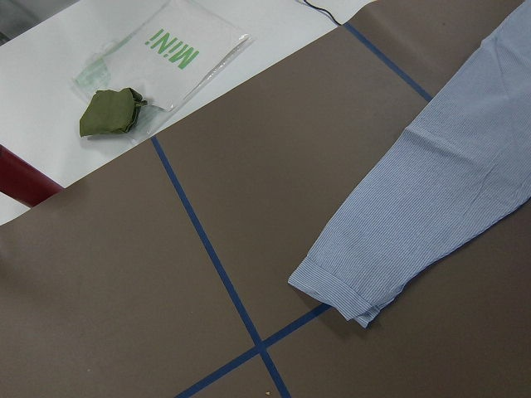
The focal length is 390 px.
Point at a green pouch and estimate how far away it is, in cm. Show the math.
Location: (111, 114)
Endpoints: (84, 113), (139, 109)
Size in the image = √((139 - 84)² + (113 - 109)²) = 55 px
Physical size ≈ 12.4 cm
Depth = focal length · physical size / size in the image = 390 · 12.4 / 55 = 87.9 cm
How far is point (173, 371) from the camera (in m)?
0.497
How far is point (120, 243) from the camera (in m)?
0.595
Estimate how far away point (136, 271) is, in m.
0.569
